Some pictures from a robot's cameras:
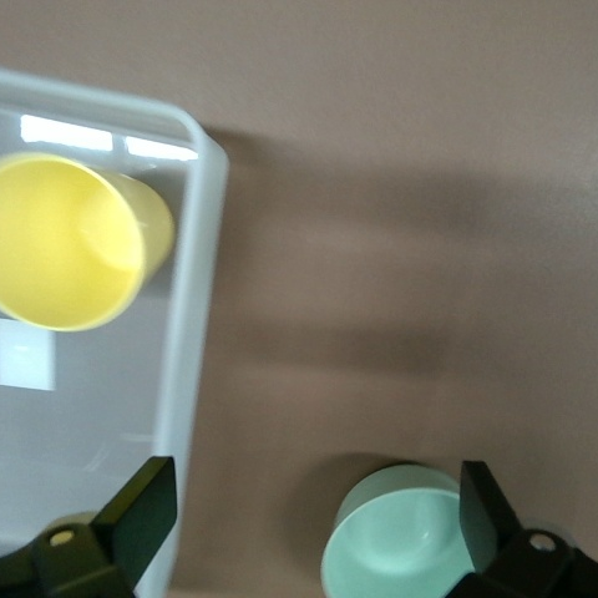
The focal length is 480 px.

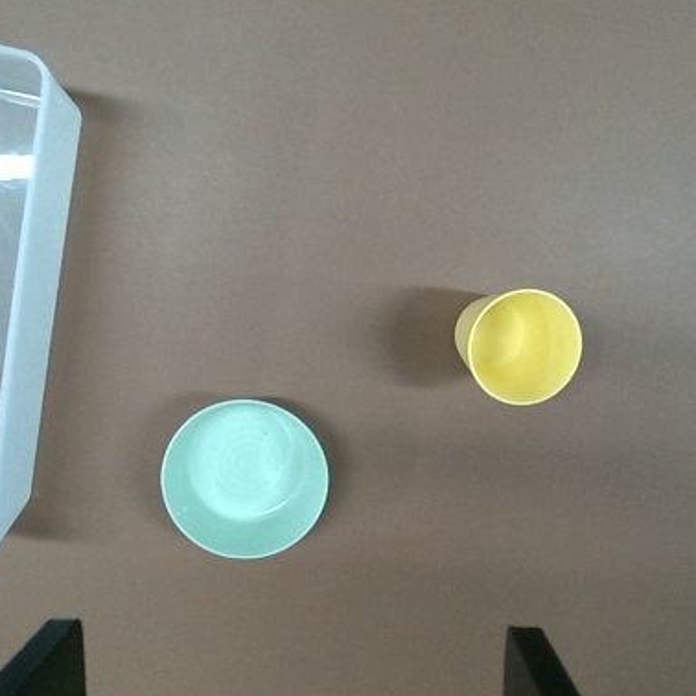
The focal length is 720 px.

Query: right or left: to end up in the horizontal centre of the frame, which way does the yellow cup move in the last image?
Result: Left
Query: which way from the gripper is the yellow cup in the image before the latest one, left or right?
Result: Left
